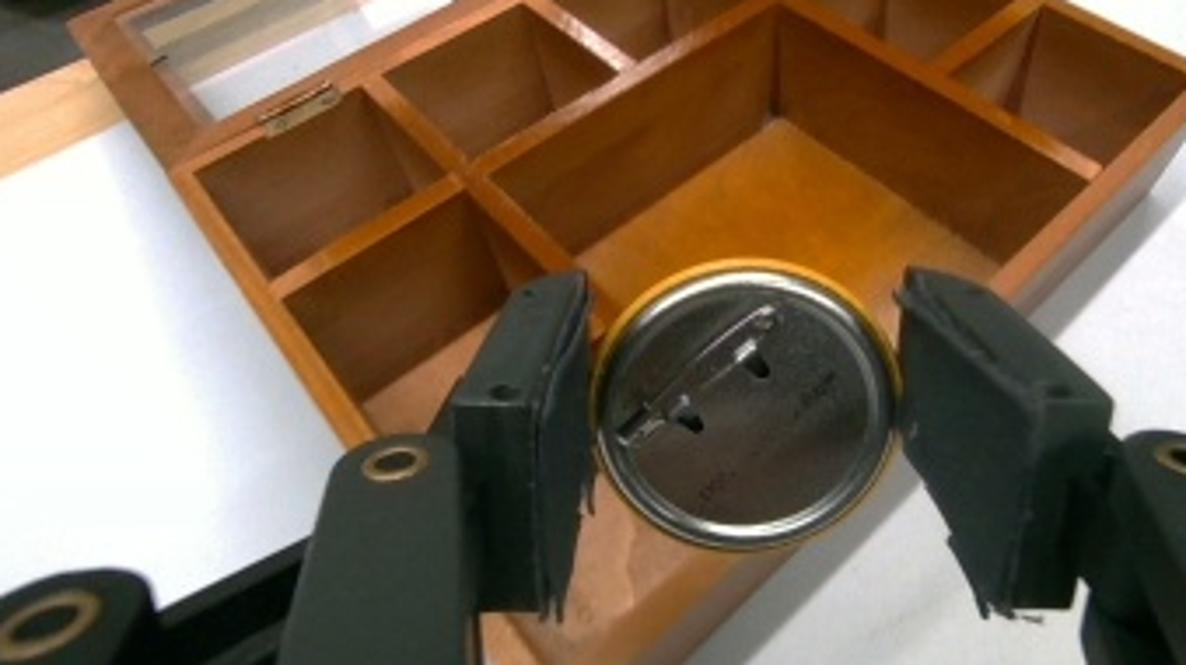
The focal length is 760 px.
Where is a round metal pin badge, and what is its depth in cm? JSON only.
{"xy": [743, 404], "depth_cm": 9.6}
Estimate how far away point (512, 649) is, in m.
0.14
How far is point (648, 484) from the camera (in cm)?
9.5
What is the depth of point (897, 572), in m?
0.20
